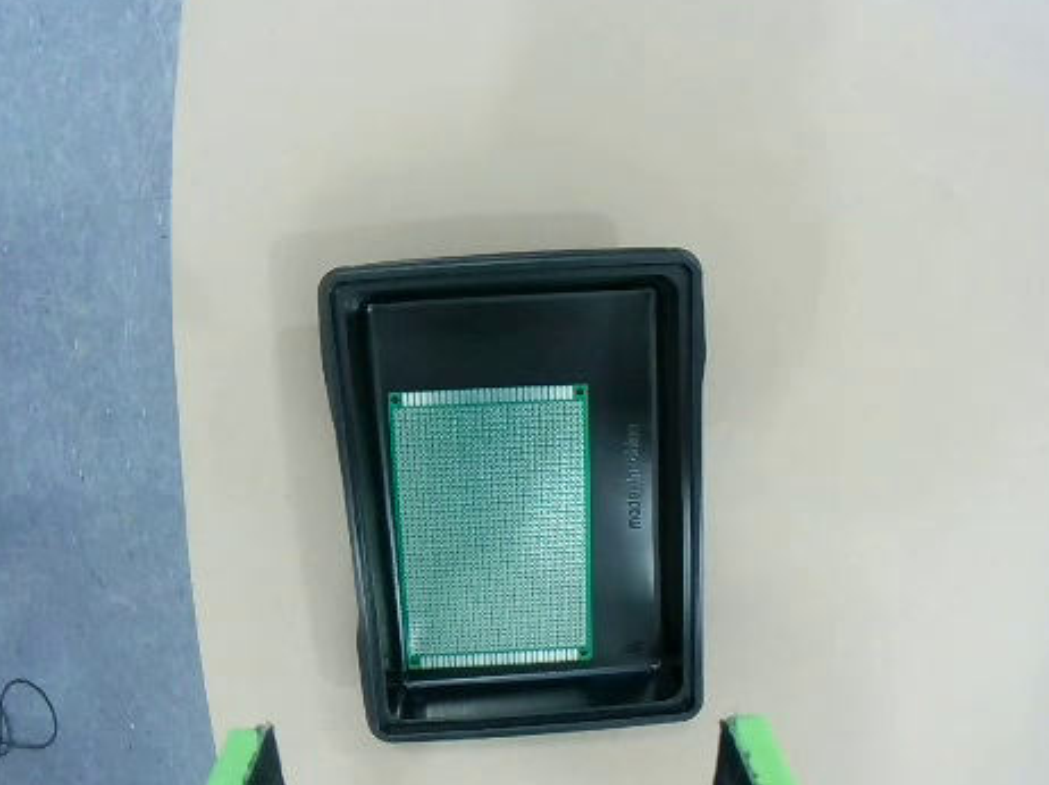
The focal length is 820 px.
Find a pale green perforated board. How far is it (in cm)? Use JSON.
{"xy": [491, 463], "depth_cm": 32.5}
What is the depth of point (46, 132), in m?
1.061
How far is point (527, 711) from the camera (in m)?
0.329
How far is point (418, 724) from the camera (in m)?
0.325
